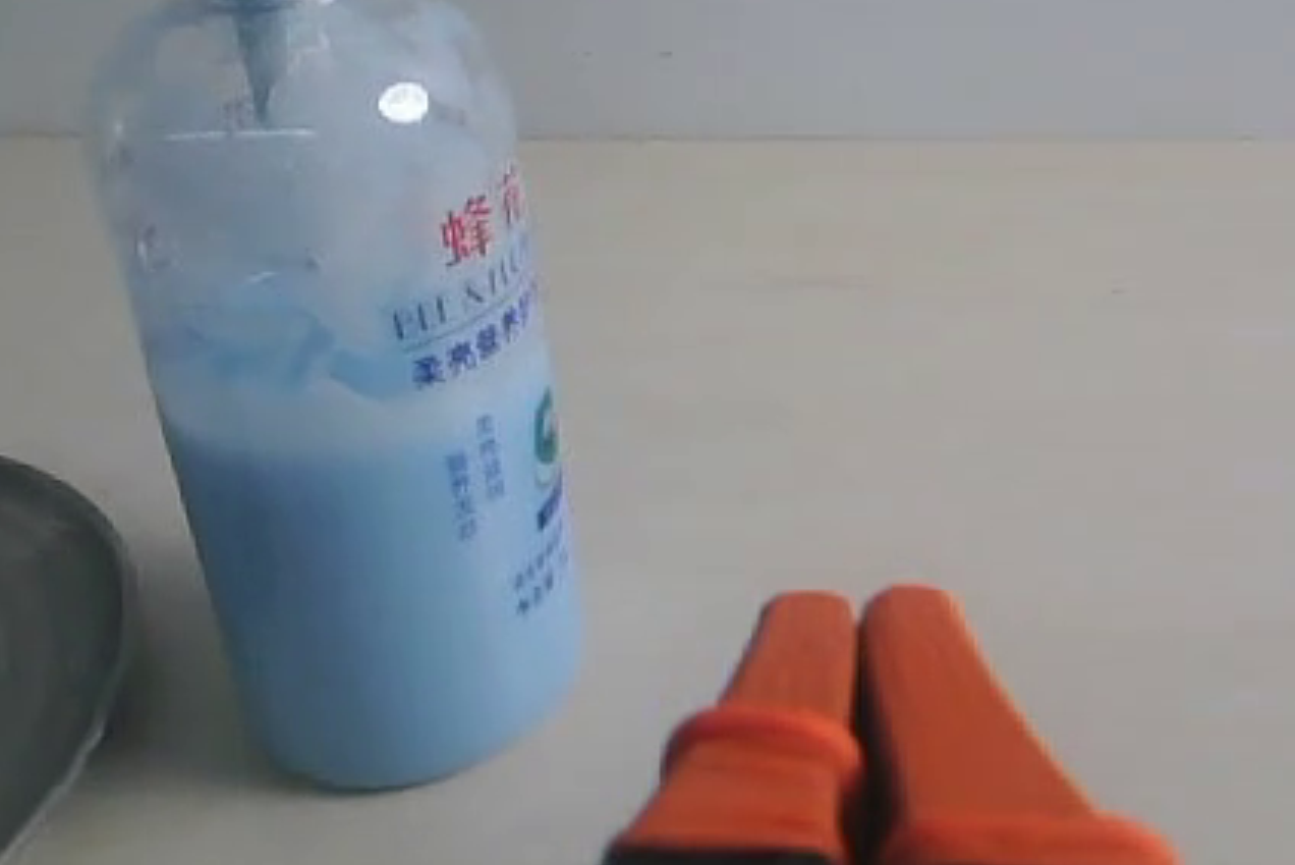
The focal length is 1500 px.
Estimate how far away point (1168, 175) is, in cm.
66.5
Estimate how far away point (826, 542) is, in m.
0.451
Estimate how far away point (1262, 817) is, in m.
0.359
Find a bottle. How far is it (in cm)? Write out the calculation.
Pixel: (358, 408)
Opposite edges: (107, 225), (513, 138)
Size in the image = sqrt((513 - 107)**2 + (225 - 138)**2) = 415 px
True size ~ 8.4 cm
Distance = focal length * true size / size in the image = 1500 * 8.4 / 415 = 30.4 cm
